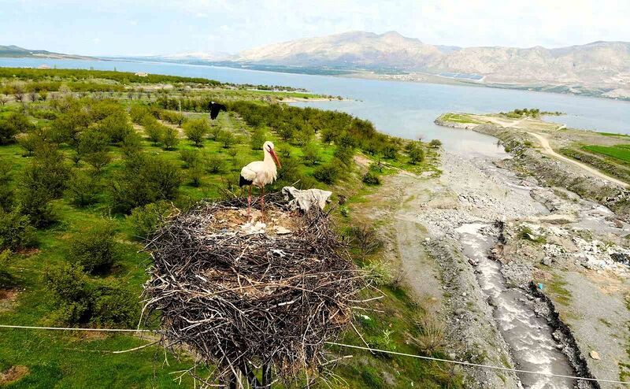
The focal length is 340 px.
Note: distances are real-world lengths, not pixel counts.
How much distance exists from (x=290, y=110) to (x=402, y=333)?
54515 millimetres

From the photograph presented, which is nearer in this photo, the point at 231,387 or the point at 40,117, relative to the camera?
the point at 231,387

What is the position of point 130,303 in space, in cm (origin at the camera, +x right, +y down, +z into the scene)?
(-700, 413, 1275)

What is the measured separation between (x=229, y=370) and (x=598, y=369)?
17.1 m

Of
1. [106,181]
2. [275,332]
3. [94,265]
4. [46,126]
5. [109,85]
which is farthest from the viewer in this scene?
[109,85]

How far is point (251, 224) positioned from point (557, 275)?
75.6 feet

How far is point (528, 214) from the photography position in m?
32.9

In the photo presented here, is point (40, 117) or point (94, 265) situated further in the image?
point (40, 117)

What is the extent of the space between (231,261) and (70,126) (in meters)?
37.1

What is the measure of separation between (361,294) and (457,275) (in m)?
7.65

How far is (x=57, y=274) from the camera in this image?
12.2 meters

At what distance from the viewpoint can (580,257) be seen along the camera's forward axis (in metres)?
24.0

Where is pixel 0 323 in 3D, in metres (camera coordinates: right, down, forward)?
(-10.84, 4.44, 11.59)

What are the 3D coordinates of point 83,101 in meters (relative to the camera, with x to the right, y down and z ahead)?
(-31.47, -12.66, 45.66)

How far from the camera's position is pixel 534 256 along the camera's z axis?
78.5ft

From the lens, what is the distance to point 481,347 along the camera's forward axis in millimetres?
15594

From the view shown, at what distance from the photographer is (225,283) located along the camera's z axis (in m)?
5.72

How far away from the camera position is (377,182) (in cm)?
3819

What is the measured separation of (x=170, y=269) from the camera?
5.97 meters

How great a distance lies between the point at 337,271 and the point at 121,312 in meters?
10.4

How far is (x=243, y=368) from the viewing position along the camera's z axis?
587 centimetres

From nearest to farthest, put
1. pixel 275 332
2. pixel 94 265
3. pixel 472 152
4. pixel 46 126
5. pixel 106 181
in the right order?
pixel 275 332
pixel 94 265
pixel 106 181
pixel 46 126
pixel 472 152
